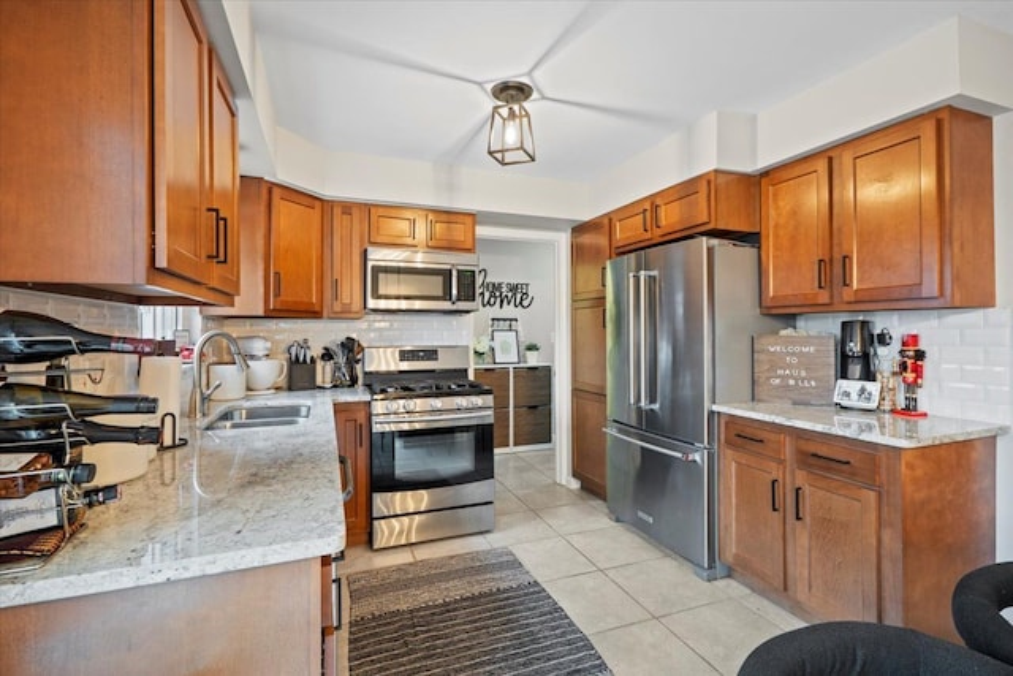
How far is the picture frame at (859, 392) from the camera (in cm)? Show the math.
Endpoints: (834, 391), (880, 396)
True size ≈ 22.0 cm
Apparent size = √((880 - 834)² + (396 - 391)²) = 46 px
Focal length ≈ 500 px
Distance from the camera = focal length · true size / apparent size = 500 · 22.0 / 46 = 239.1 cm
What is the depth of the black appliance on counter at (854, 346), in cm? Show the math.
Endpoints: (856, 319), (856, 380)
True size ≈ 29.3 cm
Apparent size = 380 - 319 = 61 px
Distance from the camera = focal length · true size / apparent size = 500 · 29.3 / 61 = 240.2 cm
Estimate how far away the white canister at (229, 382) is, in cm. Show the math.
Endpoints: (207, 382), (246, 382)
True size ≈ 22.5 cm
Apparent size = 246 - 207 = 39 px
Distance from the camera = focal length · true size / apparent size = 500 · 22.5 / 39 = 288.5 cm
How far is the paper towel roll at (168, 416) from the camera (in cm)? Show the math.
Endpoints: (160, 356), (160, 447)
True size ≈ 28.8 cm
Apparent size = 447 - 356 = 91 px
Distance from the camera = focal length · true size / apparent size = 500 · 28.8 / 91 = 158.2 cm
